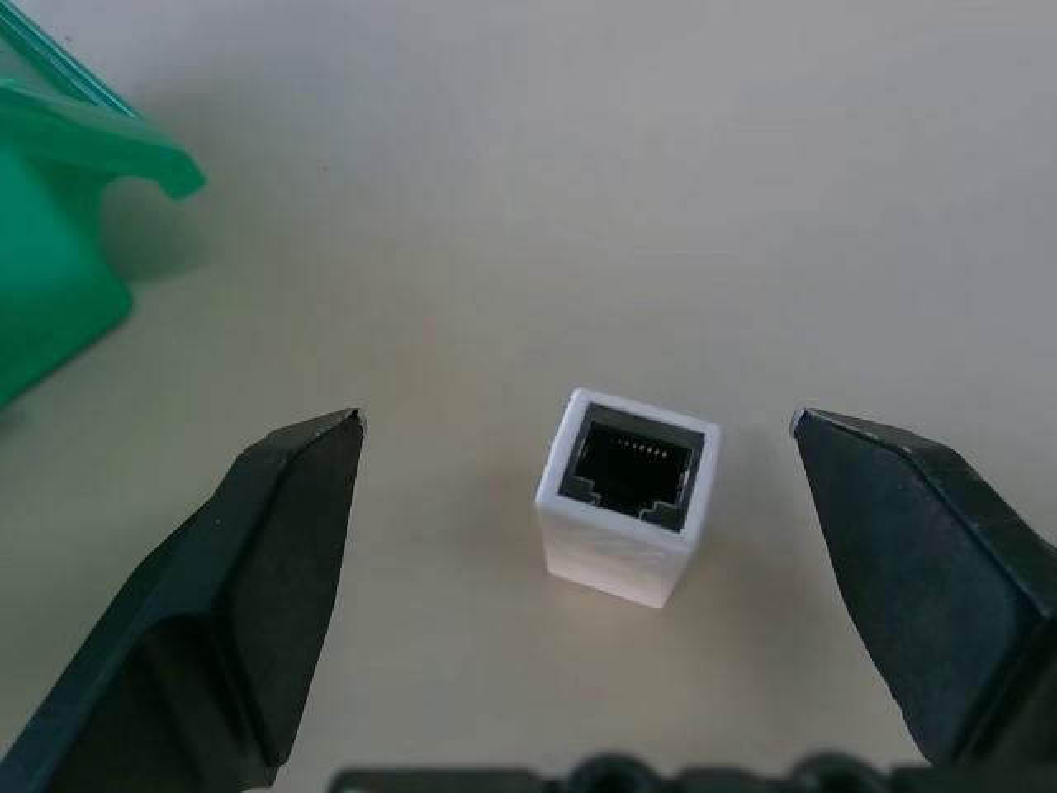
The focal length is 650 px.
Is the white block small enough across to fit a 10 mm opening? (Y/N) N
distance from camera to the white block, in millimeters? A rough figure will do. 93 mm
